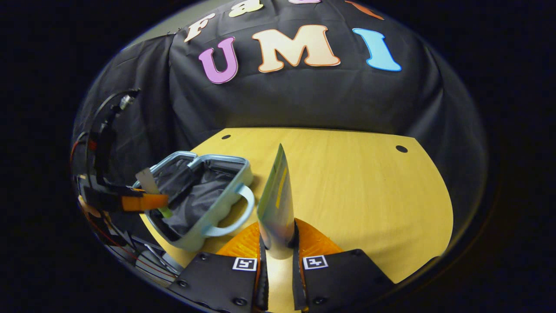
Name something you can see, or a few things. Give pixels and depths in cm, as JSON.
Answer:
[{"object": "suitcase handle", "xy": [234, 217], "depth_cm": 30.0}]

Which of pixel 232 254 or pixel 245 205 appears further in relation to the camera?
pixel 245 205

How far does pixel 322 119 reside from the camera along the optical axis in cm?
61.1

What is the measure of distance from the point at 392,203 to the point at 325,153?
299 millimetres

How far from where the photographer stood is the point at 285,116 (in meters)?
0.66

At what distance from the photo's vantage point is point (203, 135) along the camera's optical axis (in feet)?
3.04

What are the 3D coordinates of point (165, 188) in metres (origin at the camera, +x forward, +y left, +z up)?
(0.318, 0.346, -0.098)

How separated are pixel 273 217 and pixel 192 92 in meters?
1.01

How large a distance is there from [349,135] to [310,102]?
24.5 centimetres

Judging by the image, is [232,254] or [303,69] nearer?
[232,254]

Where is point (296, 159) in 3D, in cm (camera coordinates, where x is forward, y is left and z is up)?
(46.8, -6.1, 0.3)

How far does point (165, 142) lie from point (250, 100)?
2.513ft

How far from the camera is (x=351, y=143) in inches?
19.75

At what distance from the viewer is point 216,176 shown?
1.424 feet

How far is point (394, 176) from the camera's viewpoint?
1.013 ft

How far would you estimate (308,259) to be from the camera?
6.2 centimetres

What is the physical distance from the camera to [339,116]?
1.879ft

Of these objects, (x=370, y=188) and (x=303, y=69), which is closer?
(x=370, y=188)
